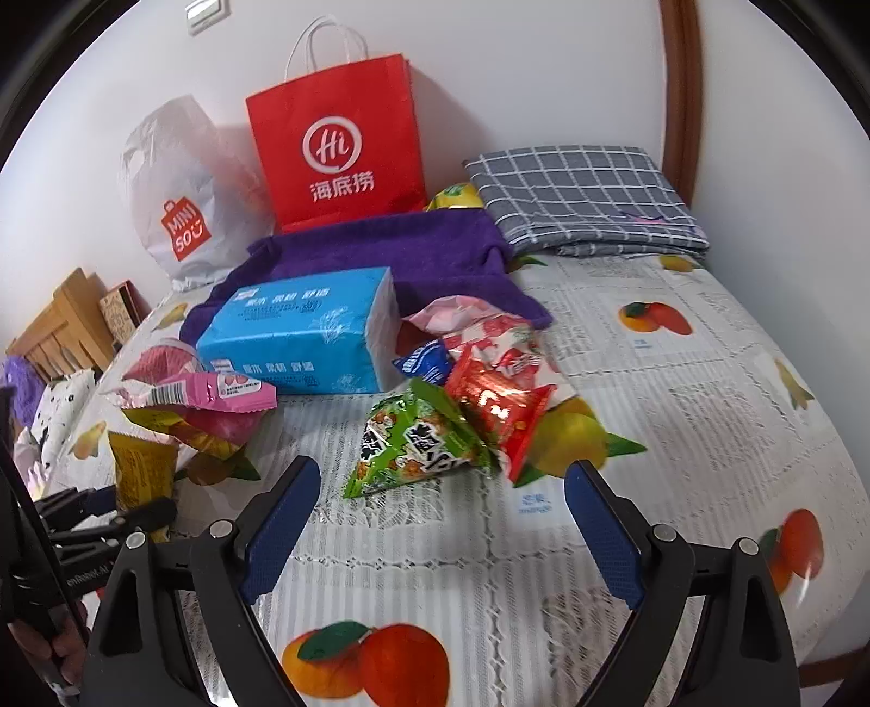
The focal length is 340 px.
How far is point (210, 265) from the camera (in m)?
0.44
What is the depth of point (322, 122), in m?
0.34
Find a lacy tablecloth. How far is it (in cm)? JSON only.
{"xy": [679, 381], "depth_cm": 21.2}
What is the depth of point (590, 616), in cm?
11.5
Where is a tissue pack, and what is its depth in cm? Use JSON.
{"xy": [304, 332], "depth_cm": 20.6}
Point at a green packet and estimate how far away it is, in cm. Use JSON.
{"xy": [412, 441], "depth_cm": 16.1}
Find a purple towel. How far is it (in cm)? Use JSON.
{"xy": [391, 250], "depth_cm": 40.9}
